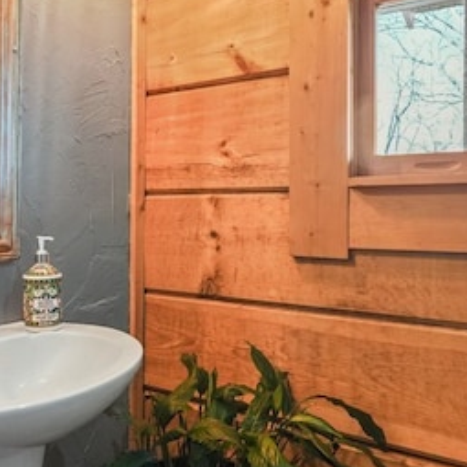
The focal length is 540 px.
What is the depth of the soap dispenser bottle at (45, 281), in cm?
119.9
